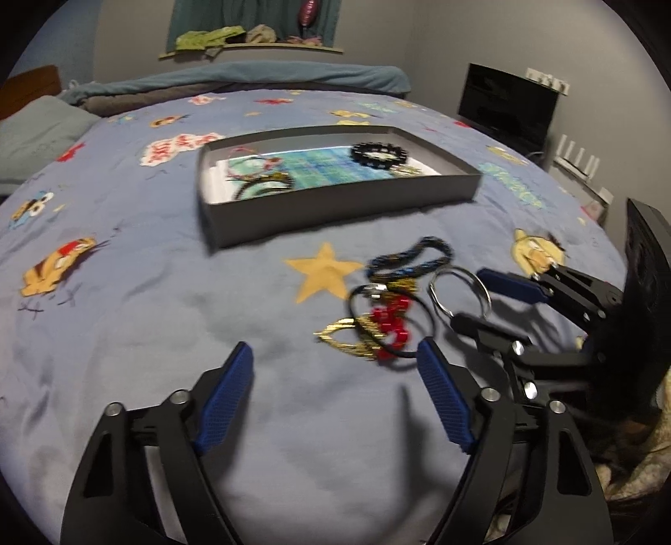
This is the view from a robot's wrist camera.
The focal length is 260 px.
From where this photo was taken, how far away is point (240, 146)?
Depth: 290 mm.
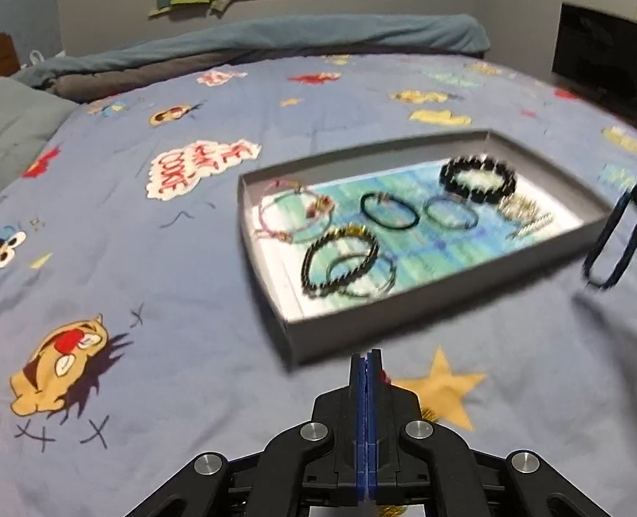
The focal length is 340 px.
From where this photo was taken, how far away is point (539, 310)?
Depth: 191 mm.
